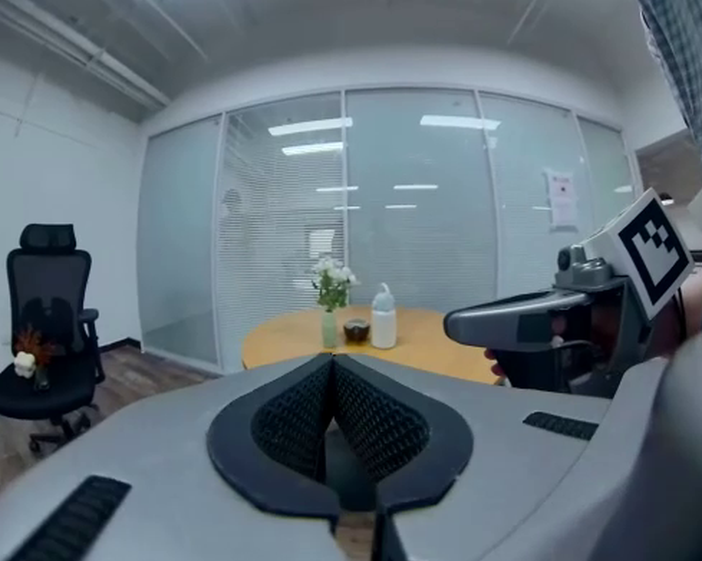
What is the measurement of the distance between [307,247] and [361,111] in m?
1.107

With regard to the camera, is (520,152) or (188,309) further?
(188,309)

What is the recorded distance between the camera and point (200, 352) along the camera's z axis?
1.658m

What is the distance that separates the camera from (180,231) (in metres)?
1.528

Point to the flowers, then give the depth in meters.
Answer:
(329, 277), 0.733 meters

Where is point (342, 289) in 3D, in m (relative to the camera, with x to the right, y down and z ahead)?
(-0.029, 0.031, 0.760)

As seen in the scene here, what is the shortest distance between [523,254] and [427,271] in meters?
0.754

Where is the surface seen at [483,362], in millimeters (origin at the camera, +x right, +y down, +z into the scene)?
(385, 245, 586)

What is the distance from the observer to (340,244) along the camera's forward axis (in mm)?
1463

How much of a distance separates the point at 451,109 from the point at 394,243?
3.725 ft

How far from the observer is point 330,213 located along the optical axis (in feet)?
4.720

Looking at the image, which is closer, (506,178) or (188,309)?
(506,178)

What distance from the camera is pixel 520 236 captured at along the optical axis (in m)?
1.365

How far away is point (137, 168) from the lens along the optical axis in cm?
143.1

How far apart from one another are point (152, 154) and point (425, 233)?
2691mm

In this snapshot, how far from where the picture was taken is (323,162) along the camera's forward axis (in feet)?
4.571

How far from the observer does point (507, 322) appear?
0.439 ft
